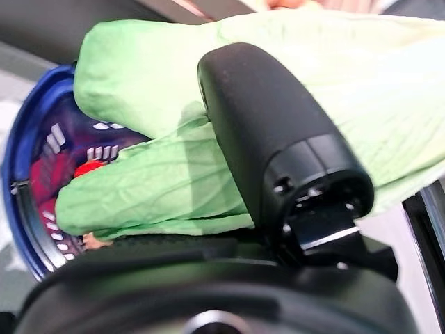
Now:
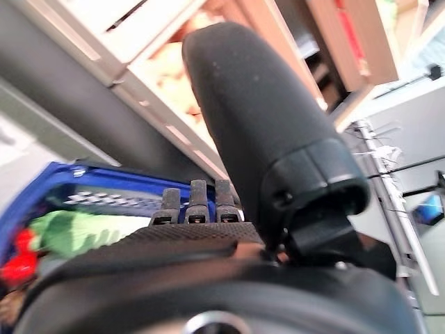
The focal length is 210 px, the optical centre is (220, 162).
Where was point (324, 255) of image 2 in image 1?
on the gripper
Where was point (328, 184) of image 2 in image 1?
on the gripper
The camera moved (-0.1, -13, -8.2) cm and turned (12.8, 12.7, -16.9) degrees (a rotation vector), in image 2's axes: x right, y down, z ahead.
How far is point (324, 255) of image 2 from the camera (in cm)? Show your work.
In image 1: it moves with the camera, so can't triangulate
Depth ≈ 5.7 cm
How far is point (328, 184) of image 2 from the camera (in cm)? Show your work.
In image 1: it moves with the camera, so can't triangulate
Depth ≈ 5.3 cm
